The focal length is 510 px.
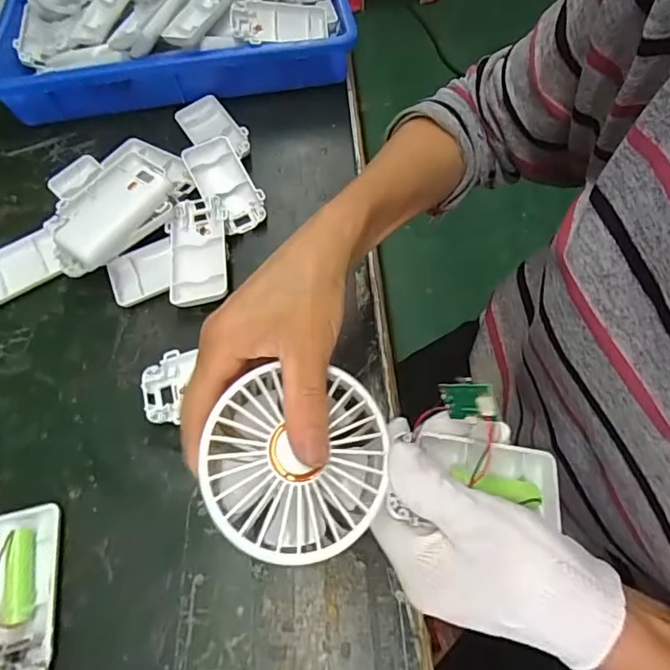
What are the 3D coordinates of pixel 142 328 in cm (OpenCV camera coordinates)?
(-15.2, -0.9, 41.2)

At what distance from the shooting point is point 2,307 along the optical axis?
1.388 ft

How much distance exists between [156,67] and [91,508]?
1.254 feet

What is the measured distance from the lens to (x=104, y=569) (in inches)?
13.69

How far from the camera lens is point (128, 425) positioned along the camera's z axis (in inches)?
14.92

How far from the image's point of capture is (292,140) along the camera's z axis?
0.49 m

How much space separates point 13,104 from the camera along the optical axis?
483mm

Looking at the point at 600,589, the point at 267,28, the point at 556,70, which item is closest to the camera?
the point at 600,589

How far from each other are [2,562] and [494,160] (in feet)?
1.37

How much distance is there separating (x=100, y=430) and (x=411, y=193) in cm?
27.2

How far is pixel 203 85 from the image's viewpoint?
0.48 metres

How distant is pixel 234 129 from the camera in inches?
18.79

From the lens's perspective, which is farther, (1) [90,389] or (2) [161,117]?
(2) [161,117]

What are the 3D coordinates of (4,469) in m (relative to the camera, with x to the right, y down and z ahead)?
(-0.224, 0.086, 0.372)

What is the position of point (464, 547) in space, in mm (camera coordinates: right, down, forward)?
(59, 91, 246)

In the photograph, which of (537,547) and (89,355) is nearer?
(537,547)

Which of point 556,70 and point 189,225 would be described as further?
point 189,225

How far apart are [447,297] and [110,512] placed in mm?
1049

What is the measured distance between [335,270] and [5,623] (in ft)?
0.89

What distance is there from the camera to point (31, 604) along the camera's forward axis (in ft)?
1.10

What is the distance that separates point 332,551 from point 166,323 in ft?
0.80

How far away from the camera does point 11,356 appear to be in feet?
1.34

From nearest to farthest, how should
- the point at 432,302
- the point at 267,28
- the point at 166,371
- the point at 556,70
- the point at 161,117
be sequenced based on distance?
the point at 556,70 < the point at 166,371 < the point at 267,28 < the point at 161,117 < the point at 432,302
